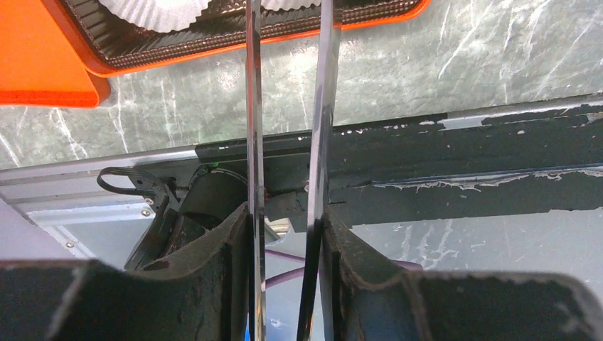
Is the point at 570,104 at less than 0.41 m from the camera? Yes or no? Yes
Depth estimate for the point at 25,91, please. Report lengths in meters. ~0.269 m
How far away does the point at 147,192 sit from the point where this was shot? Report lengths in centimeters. ~32.8 cm
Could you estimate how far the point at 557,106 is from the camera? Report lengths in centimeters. ~22.7 cm
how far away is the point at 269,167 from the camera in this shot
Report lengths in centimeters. ~28.9 cm
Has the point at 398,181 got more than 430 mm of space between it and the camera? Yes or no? No
